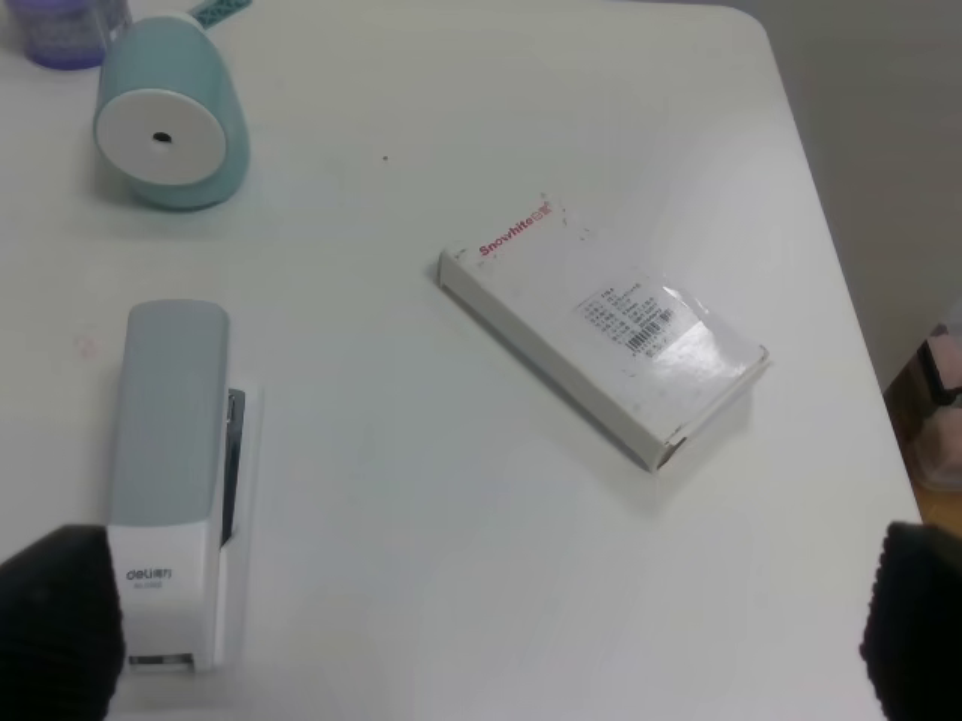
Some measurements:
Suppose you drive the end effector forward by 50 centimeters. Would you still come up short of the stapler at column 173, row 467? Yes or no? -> No
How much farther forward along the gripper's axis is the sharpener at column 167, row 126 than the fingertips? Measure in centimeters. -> 35.2 centimeters
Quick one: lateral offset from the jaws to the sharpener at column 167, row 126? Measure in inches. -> Left: 5.6 inches
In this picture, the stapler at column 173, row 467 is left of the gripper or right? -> Left
